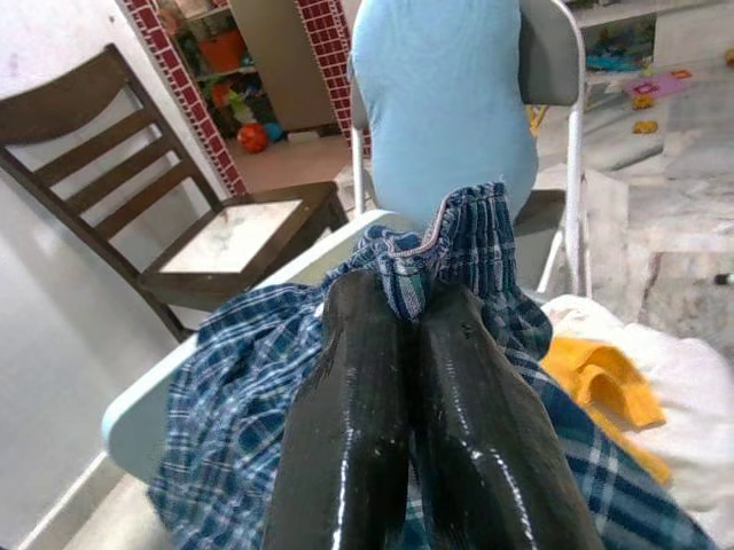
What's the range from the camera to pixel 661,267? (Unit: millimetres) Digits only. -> 1176
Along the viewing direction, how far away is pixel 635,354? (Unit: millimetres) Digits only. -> 339
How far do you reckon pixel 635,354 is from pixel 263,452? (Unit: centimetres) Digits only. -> 27.0
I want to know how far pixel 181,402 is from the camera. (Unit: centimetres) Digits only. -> 32.7
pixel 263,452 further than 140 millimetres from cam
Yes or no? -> yes
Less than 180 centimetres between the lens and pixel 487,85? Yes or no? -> yes
